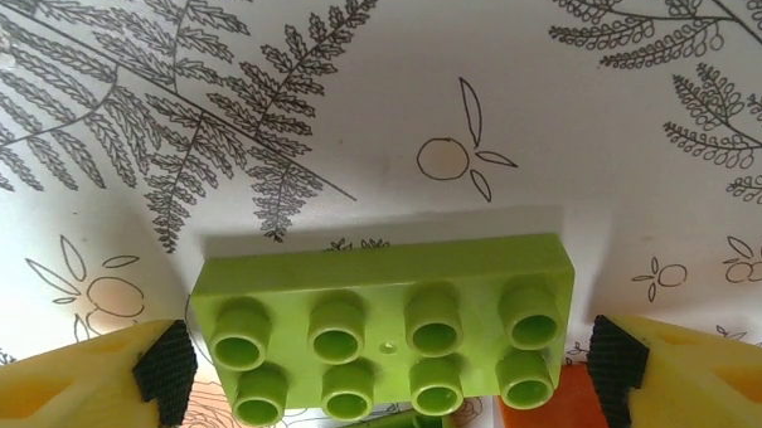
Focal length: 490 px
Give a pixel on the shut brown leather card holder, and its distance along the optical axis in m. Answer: shut brown leather card holder not found
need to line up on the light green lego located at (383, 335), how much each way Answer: 0.002 m left, then 0.006 m up
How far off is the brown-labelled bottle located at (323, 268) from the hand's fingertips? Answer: brown-labelled bottle not found
